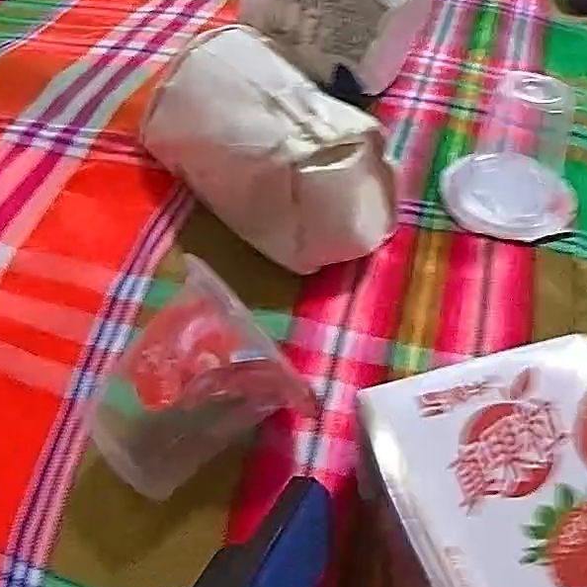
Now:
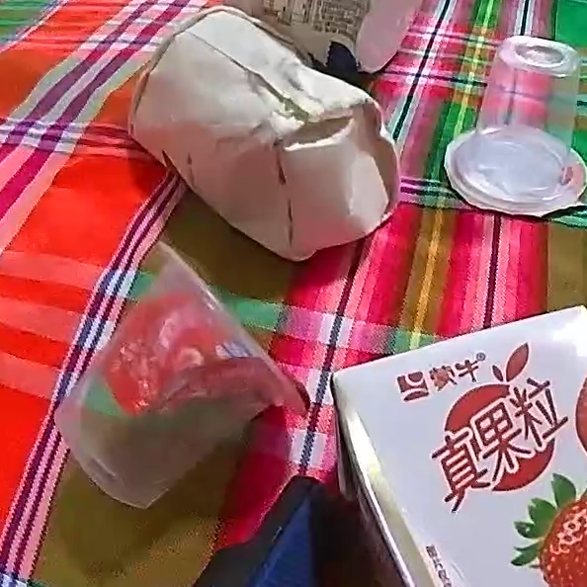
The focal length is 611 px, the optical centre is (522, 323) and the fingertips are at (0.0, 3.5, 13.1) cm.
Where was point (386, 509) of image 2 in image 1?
[408, 514]
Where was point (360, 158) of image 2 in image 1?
[367, 181]
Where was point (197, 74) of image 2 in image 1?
[213, 92]
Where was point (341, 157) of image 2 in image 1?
[351, 180]
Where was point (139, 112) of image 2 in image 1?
[153, 123]
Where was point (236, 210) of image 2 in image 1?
[246, 224]
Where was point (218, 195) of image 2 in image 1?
[230, 209]
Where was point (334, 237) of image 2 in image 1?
[339, 254]
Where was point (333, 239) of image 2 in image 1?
[338, 256]
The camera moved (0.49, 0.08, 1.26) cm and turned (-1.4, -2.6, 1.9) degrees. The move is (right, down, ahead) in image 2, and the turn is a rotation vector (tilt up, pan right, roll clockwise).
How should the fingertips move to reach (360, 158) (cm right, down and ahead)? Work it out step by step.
Match in image 1: (367, 181)
Lens distortion: small
Corrected for the turn = (367, 181) rotated by (1.4, 2.6, -1.9) degrees = (391, 172)
Parallax in x = 391 - 360 = 31 px
Pixels from centre = 391 - 522 = -131 px
Depth = (focal length · move right - pixels from centre · move ahead) / parallax = (611 · 0.49 - (-131) · 1.26) / 31 = (299.39 - (-165.06)) / 31 = 464.45 / 31 = 15.0 cm
Right of the camera ≈ -4.2 cm
Down from the camera ≈ -4.3 cm
Offset = (right, down, depth) - fingertips = (-4.2, -4.3, 15.0) - (0.0, 3.5, 13.1) = (-4.2, -7.8, 1.9) cm
Between the fingers? no
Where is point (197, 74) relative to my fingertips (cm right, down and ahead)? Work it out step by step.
Match in image 1: (213, 92)
Lens distortion: too large to triangulate
Estimated depth ≈ 14.0 cm
Right of the camera ≈ -8.9 cm
Down from the camera ≈ -6.8 cm
Offset = (right, down, depth) - fingertips = (-8.9, -6.8, 14.0) - (0.0, 3.5, 13.1) = (-8.9, -10.3, 0.9) cm
Between the fingers? no
